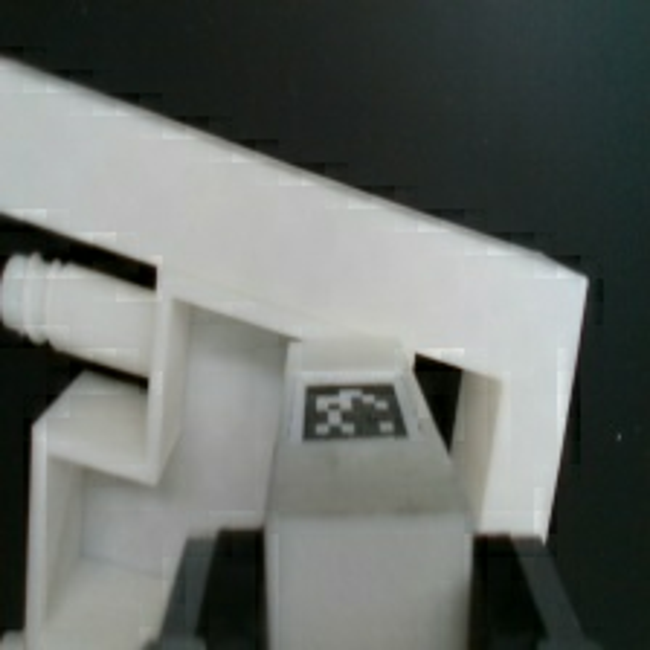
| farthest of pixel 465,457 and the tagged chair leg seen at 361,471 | pixel 465,457 |
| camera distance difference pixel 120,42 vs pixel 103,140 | 2.5 cm |
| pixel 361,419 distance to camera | 8.4 cm |
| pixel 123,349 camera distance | 13.4 cm |
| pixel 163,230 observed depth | 11.8 cm |
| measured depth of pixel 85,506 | 15.5 cm |
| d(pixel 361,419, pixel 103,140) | 7.7 cm |
